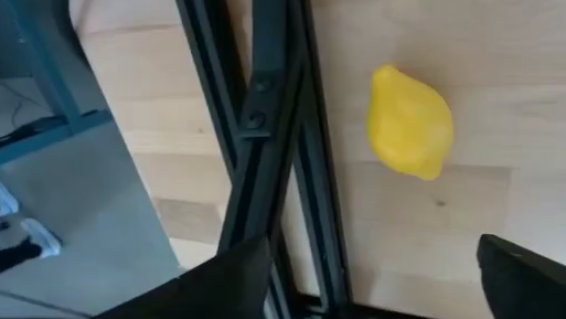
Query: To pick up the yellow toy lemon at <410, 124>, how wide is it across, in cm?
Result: 4 centimeters.
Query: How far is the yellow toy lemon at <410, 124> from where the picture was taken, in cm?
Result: 17 centimeters.
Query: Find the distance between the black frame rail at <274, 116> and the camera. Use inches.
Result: 7 inches.
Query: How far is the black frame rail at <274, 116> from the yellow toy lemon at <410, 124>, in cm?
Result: 7 centimeters.
